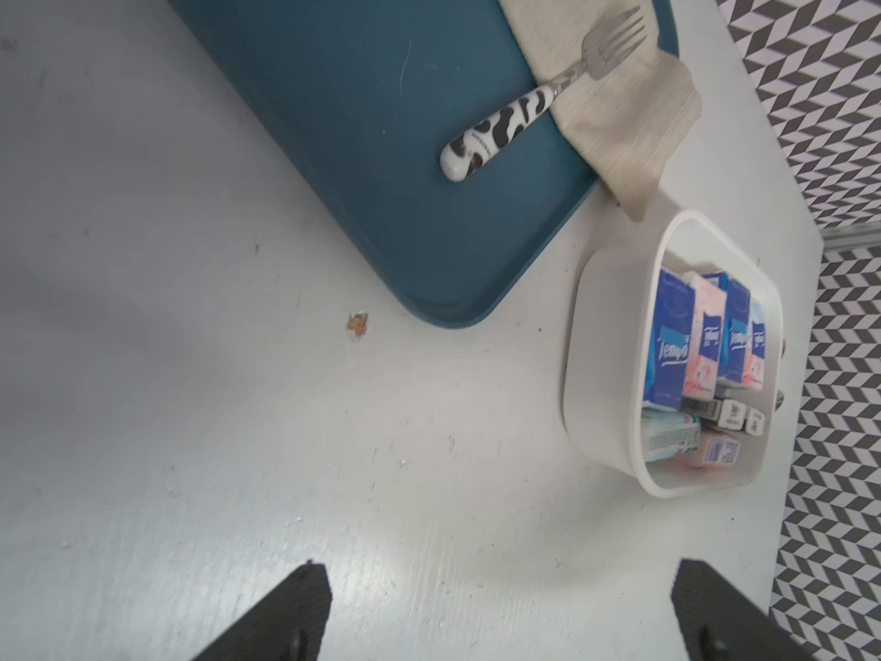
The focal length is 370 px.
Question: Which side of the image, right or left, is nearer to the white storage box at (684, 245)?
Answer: right

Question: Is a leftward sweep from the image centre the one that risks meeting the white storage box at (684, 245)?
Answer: no

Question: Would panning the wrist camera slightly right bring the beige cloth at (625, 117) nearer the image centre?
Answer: yes

